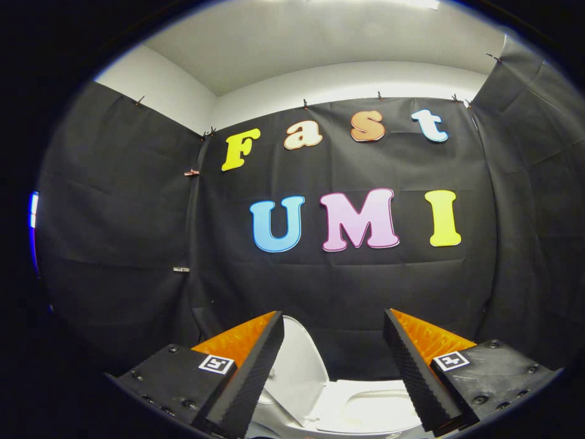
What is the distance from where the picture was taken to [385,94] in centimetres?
122.2

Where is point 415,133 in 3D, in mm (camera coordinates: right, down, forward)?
(734, -646, 1022)

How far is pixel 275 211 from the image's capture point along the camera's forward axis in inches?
44.36

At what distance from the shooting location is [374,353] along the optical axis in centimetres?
76.2

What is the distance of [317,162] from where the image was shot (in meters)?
1.15

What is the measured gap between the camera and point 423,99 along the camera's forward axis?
108.4 cm

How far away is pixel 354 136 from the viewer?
1.16 meters

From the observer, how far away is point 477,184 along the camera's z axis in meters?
0.79

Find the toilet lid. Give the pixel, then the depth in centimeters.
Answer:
(298, 367), 54.2 centimeters

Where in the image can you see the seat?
[367,407]

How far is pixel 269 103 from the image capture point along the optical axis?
157.7 cm

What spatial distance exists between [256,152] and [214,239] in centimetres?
70.1

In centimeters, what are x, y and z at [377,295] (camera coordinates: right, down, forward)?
(37.6, 39.8, 82.5)

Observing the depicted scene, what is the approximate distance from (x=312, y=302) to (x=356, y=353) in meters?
0.40

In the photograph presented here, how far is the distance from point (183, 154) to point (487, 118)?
220.8 centimetres

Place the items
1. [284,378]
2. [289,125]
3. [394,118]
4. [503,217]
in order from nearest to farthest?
[284,378], [503,217], [394,118], [289,125]

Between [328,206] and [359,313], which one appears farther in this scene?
[328,206]

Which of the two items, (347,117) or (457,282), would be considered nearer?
(457,282)

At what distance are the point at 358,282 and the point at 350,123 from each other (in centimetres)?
112.9
